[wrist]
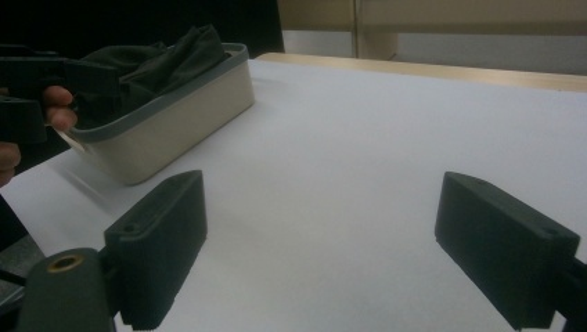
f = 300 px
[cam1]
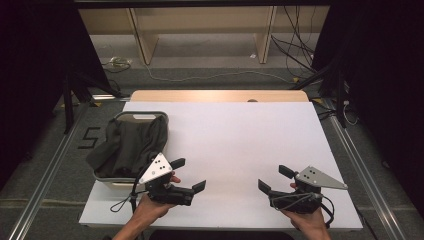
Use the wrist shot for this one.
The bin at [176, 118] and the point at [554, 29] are 63 in apart.
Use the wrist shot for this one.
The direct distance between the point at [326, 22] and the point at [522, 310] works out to 77 in.
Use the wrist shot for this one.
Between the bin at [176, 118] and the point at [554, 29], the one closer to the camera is the bin at [176, 118].
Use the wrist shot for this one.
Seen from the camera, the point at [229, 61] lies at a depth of 17 in.
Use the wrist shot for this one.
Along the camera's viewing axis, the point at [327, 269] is 10 in out.
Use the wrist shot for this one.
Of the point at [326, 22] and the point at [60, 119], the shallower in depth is the point at [60, 119].
